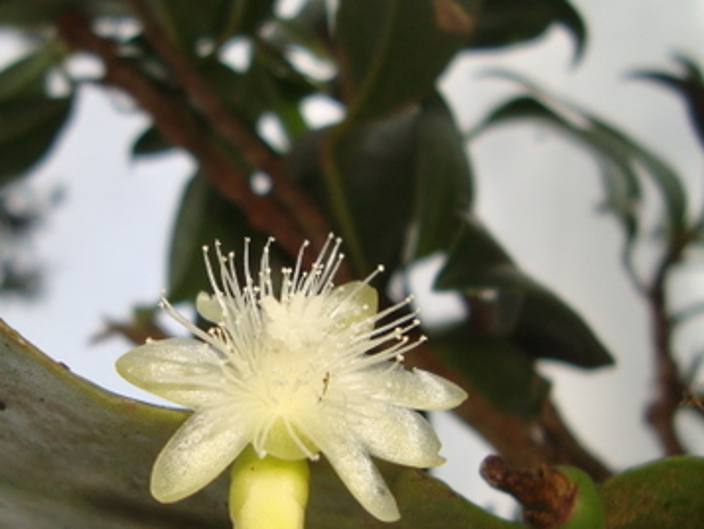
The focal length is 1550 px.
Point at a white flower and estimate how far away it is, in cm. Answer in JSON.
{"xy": [290, 381], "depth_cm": 9.2}
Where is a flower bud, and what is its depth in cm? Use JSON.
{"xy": [269, 520], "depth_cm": 8.5}
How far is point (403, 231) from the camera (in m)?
0.14
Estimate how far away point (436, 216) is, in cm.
13.1
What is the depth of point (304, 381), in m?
0.09
